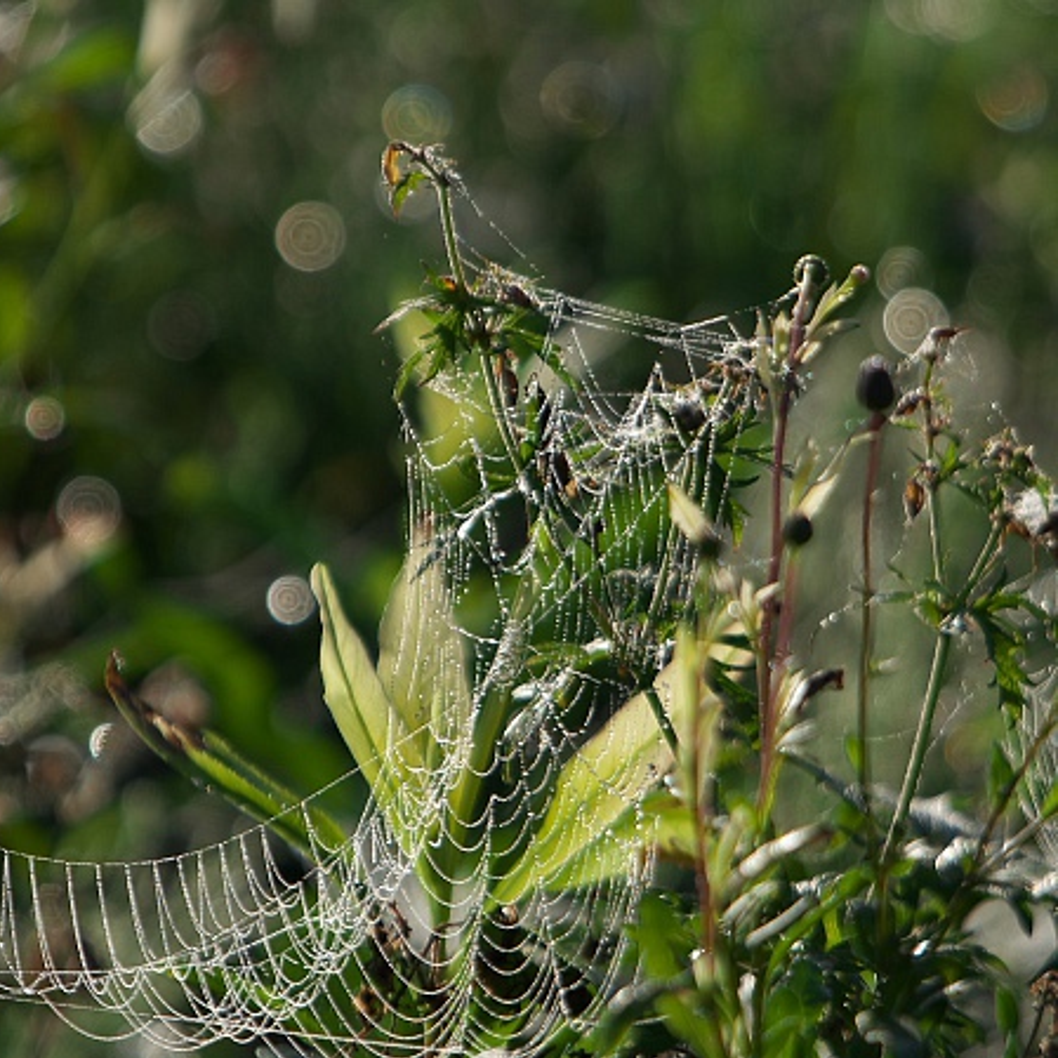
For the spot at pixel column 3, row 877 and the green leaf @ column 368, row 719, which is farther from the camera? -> The spot at pixel column 3, row 877.
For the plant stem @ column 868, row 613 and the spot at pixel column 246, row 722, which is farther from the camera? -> The spot at pixel column 246, row 722.
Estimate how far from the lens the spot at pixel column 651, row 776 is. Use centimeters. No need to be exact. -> 70 cm.
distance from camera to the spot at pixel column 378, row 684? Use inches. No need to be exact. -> 29 in.
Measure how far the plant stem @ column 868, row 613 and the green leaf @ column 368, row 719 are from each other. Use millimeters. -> 146 mm.
